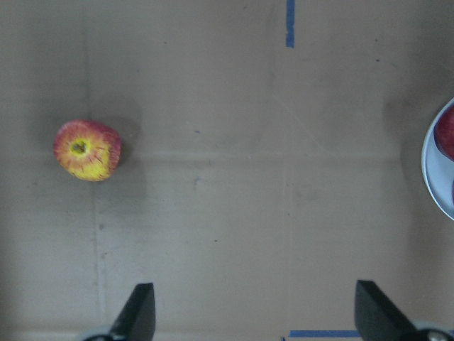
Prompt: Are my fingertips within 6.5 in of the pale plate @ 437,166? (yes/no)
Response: no

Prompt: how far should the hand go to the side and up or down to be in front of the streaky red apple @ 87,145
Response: left by 6.4 in, then up by 2.6 in

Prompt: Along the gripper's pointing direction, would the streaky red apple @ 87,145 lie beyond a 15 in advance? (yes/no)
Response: no

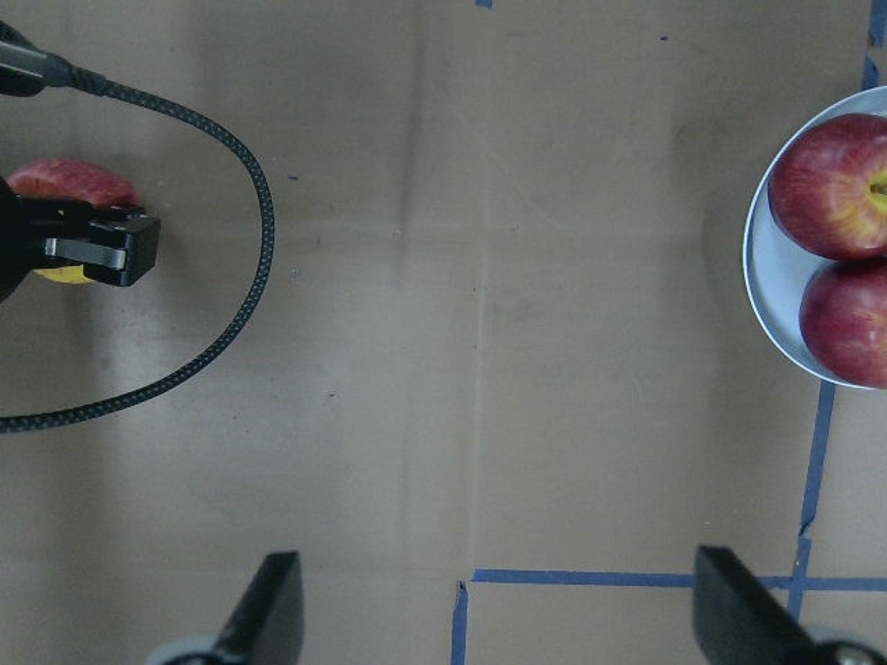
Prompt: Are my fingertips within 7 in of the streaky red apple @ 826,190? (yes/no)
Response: no

